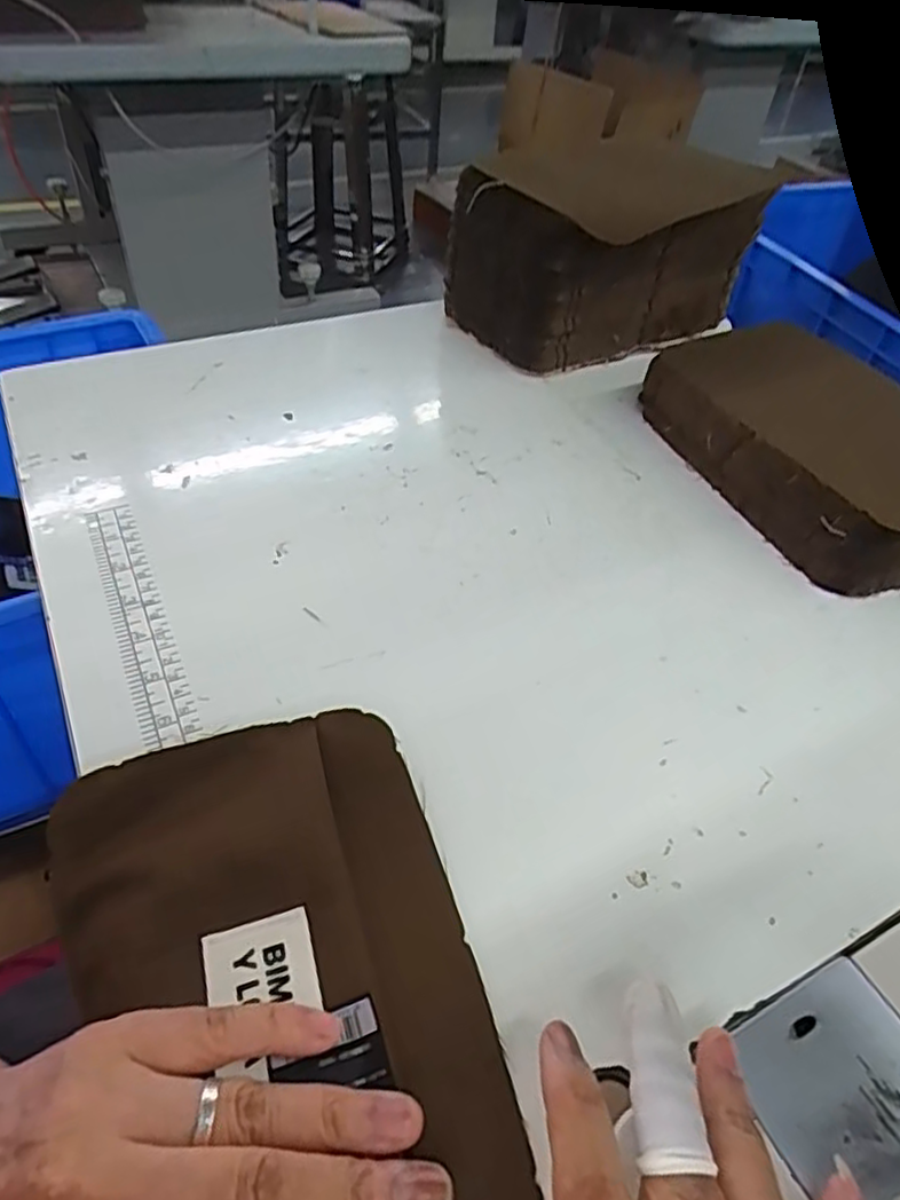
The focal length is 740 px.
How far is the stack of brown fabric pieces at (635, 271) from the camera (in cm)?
53.7
